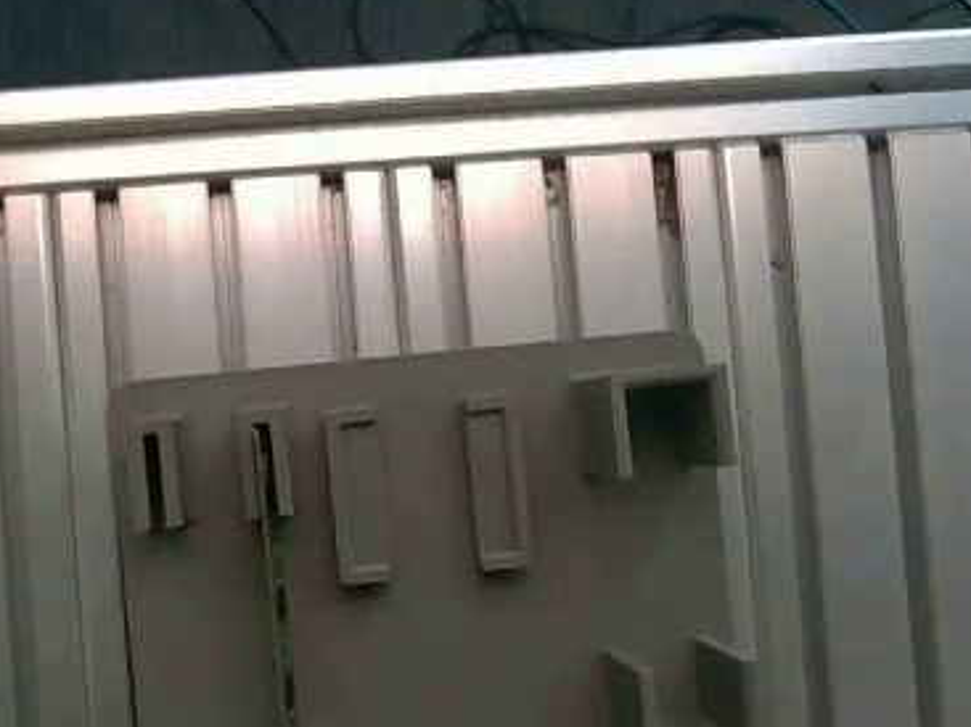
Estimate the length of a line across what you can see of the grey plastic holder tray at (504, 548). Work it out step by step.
Real size ≈ 20.0 cm
Edges: (135, 699), (725, 644)
Size in pixels = √((725 − 135)² + (699 − 644)²) = 593 px
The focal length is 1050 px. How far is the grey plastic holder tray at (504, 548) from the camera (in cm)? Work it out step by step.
Distance = focal length × real size / size in pixels = 1050 × 20.0 / 593 = 35.4 cm
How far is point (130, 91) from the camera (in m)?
0.37
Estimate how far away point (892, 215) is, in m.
0.38
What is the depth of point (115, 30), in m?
1.21
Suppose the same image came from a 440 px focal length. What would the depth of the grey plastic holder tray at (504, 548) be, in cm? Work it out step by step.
Distance = focal length × real size / size in pixels = 440 × 20.0 / 593 = 14.8 cm
